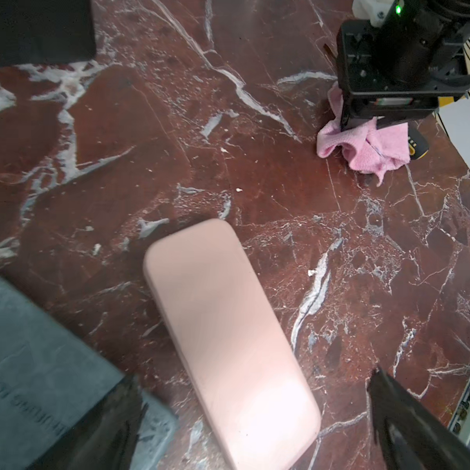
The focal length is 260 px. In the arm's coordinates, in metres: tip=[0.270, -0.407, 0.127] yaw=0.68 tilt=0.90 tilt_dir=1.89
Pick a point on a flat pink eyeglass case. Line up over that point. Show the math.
Flat pink eyeglass case: pixel (226, 325)
Where the gripper would land: (202, 362)
Offset right in the picture ≈ 0.016 m
Offset up in the picture ≈ 0.022 m
Picture right, in the arm's axes = (cos(yaw), sin(yaw)) = (cos(0.68), sin(0.68)) = (0.778, 0.629)
Picture up, in the arm's axes = (-sin(yaw), cos(yaw)) = (-0.629, 0.778)
Move = offset right * picture right + offset up * picture up = 0.016 * (0.778, 0.629) + 0.022 * (-0.629, 0.778) = (-0.001, 0.027) m
New position = tip + move = (0.270, -0.407) + (-0.001, 0.027) = (0.269, -0.380) m
Length of the move = sqrt((-0.001)^2 + 0.027^2) = 0.027 m
Lined up before moving (within 0.02 m)? 0.027 >= 0.02, so no
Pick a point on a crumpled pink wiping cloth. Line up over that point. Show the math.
Crumpled pink wiping cloth: pixel (368, 152)
Where the gripper would land: (202, 362)
Offset right in the picture ≈ 0.174 m
Offset up in the picture ≈ 0.194 m
Picture right, in the arm's axes = (cos(yaw), sin(yaw)) = (cos(0.68), sin(0.68)) = (0.778, 0.629)
Picture up, in the arm's axes = (-sin(yaw), cos(yaw)) = (-0.629, 0.778)
Move = offset right * picture right + offset up * picture up = 0.174 * (0.778, 0.629) + 0.194 * (-0.629, 0.778) = (0.013, 0.260) m
New position = tip + move = (0.270, -0.407) + (0.013, 0.260) = (0.283, -0.147) m
Length of the move = sqrt(0.013^2 + 0.260^2) = 0.260 m
Lined up before moving (within 0.02 m)? 0.260 >= 0.02, so no
